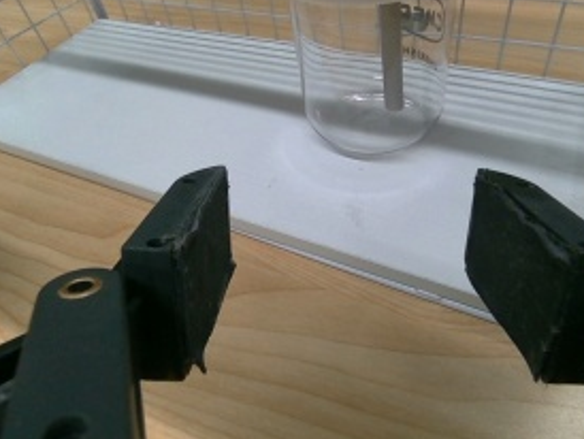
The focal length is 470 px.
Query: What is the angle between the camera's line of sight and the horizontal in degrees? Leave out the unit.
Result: 49
